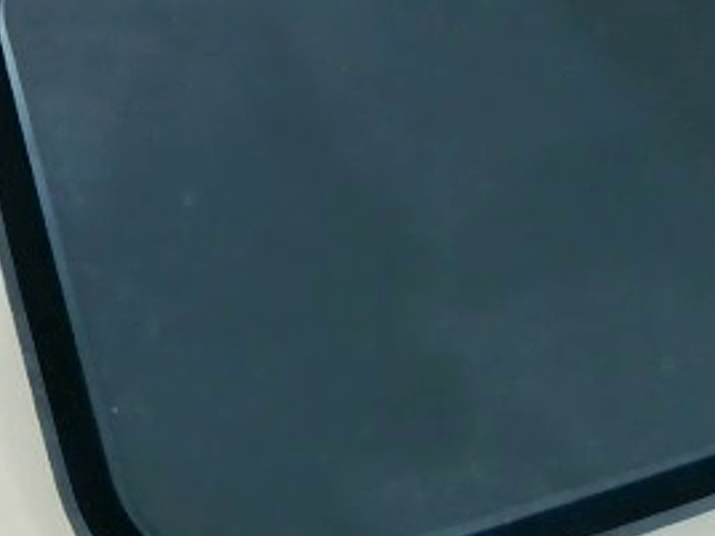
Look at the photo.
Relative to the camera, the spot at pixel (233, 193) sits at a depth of 29.2 cm.
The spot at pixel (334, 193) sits 29.4 cm from the camera.
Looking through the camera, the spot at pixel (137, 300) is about 28.2 cm away.
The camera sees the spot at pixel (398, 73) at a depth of 30.4 cm.
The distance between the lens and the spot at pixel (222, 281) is 28.5 cm.
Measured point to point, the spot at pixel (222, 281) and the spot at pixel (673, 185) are 14.6 cm apart.
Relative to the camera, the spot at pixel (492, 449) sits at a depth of 27.8 cm.
